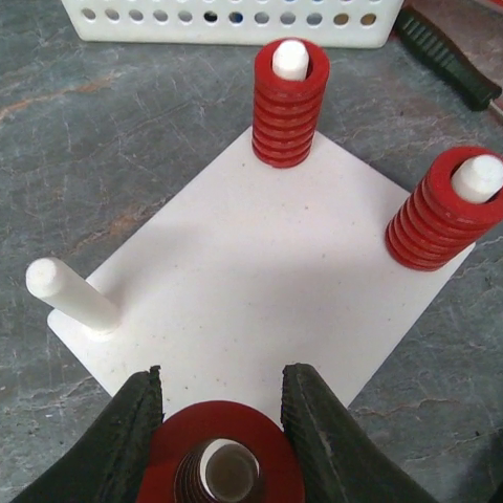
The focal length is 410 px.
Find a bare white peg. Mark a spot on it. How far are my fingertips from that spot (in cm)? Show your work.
Where the fingertips would meet: pixel (213, 390), depth ≈ 9.6 cm
Bare white peg: pixel (52, 282), depth ≈ 12.7 cm
Ahead = object depth − fingertip depth = 12.7 − 9.6 = 3.1 cm
Right of the fingertips ≈ -5.0 cm
Down from the fingertips ≈ -2.3 cm
Distance = √(ahead² + right² + down²) = √(3.1² + (-5.0)² + (-2.3)²) = 6.3 cm
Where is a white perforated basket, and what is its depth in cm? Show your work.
Pixel: (332, 23)
Edge pixels: (72, 24), (392, 24)
Apparent span = 392 − 72 = 320 px
True span ≈ 18.4 cm
Distance = focal length × true span ÷ apparent span = 410 × 18.4 ÷ 320 = 23.6 cm
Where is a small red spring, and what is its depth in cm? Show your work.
Pixel: (288, 105)
Edge pixels: (253, 102), (320, 104)
Apparent span = √((320 − 253)² + (104 − 102)²) = 67 px
True span ≈ 2.7 cm
Distance = focal length × true span ÷ apparent span = 410 × 2.7 ÷ 67 = 16.5 cm
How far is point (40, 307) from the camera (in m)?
0.197
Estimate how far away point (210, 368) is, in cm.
16.7
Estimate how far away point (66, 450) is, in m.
0.173
